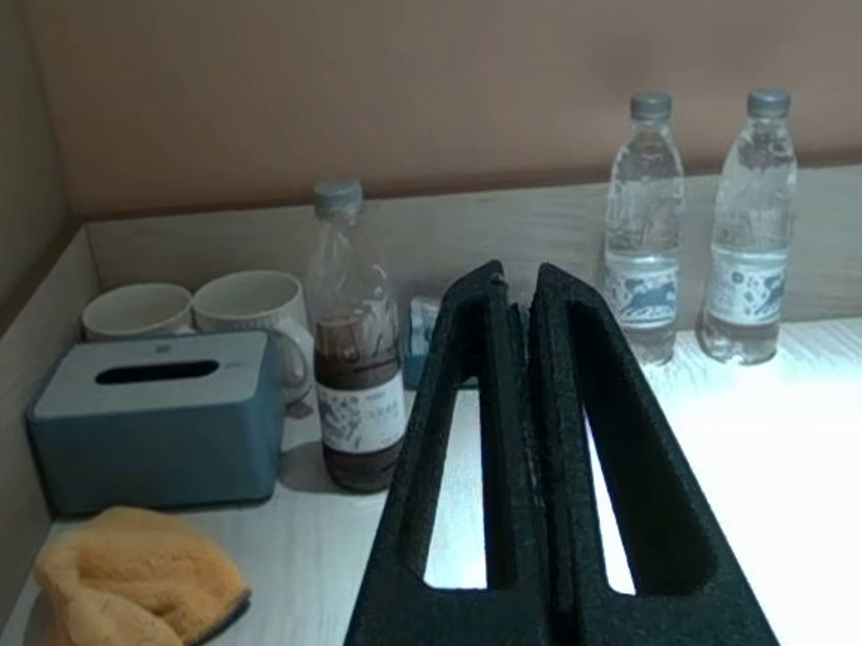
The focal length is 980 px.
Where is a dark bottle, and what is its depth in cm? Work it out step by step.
Position in the image: (359, 351)
Opposite edges: (313, 340), (400, 333)
Size in the image = √((400 − 313)² + (340 − 333)²) = 87 px
Actual size ≈ 5.9 cm
Distance = focal length × actual size / size in the image = 980 × 5.9 / 87 = 66.5 cm
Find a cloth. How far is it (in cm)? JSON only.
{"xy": [114, 636], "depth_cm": 51.9}
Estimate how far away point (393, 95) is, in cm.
80.0
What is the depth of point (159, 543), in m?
0.614
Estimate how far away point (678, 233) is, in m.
0.804
